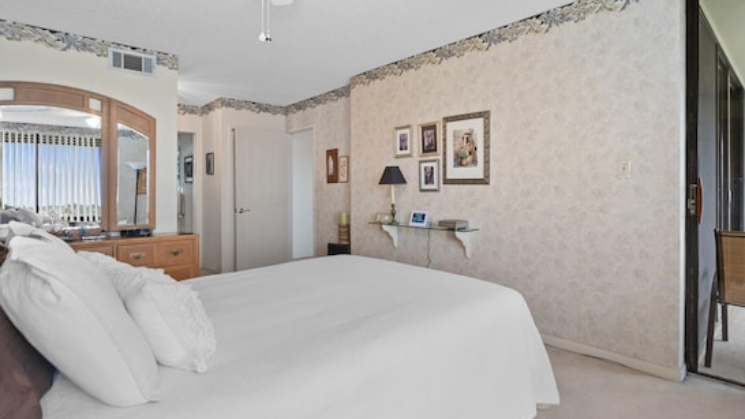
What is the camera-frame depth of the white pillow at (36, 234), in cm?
144.9
